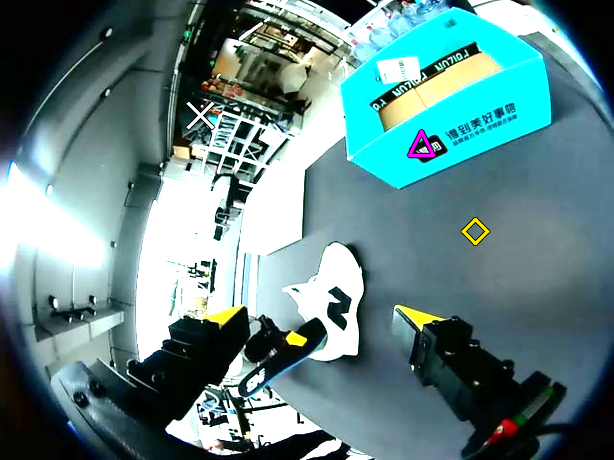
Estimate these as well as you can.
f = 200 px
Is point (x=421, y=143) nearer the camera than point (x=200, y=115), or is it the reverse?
point (x=421, y=143)

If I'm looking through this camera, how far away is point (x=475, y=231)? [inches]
10.6 in

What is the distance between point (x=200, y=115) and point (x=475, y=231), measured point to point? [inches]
148.1 in

